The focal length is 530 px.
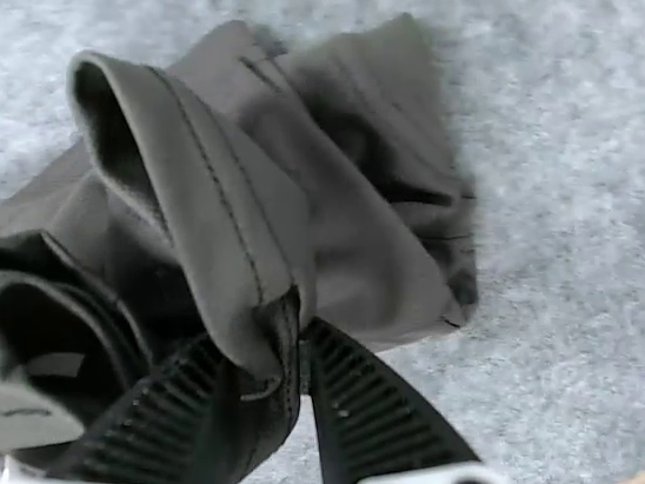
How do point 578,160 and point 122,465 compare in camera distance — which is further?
point 578,160

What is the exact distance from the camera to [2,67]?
17.8 cm

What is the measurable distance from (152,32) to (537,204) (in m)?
0.149

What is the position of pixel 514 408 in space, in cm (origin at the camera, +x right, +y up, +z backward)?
(7.6, -6.6, -21.7)

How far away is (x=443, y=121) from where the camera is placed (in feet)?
0.628

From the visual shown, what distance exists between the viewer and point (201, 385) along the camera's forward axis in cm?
10.2

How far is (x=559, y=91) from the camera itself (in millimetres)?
189

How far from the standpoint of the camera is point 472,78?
0.188 meters

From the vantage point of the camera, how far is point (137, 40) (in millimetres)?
180

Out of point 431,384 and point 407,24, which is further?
point 431,384

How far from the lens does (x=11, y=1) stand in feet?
0.569

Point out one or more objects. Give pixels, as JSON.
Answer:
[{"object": "olive shirt", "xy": [226, 210]}]

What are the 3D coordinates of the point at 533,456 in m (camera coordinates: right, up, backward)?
(0.086, -0.087, -0.223)

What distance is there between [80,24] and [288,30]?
7.0cm

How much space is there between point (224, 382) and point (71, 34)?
139 millimetres

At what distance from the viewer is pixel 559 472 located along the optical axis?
0.738 feet

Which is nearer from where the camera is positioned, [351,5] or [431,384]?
[351,5]

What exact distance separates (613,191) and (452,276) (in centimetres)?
6.4
